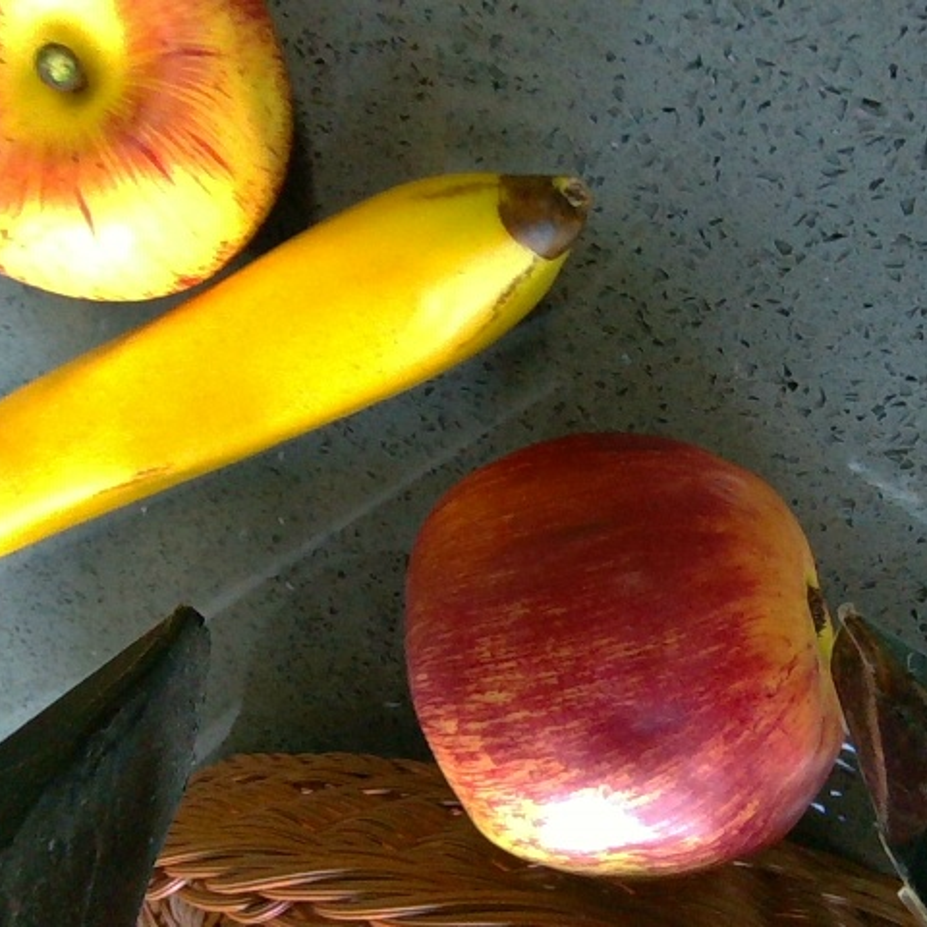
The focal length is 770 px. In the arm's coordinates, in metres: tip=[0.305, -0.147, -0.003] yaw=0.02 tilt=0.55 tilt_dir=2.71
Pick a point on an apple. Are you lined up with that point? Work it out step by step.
Apple: at (618, 649)
Where the gripper would land: (527, 618)
Gap right in the image ~ 0.013 m
Gap up in the image ~ -0.002 m
Image right, in the arm's axes = (cos(yaw), sin(yaw)) = (cos(0.02), sin(0.02)) = (1.000, 0.020)
Image up, in the arm's axes = (-sin(yaw), cos(yaw)) = (-0.020, 1.000)
Move = gap right * image right + gap up * image up = 0.013 * (1.000, 0.020) + (-0.002) * (-0.020, 1.000) = (0.013, -0.002) m
New position = tip + move = (0.305, -0.147) + (0.013, -0.002) = (0.318, -0.149) m
Distance to move = sqrt(0.013**2 + (-0.002)**2) = 0.013 m
Lined up (within 0.02 m)? 0.013 < 0.02, so yes
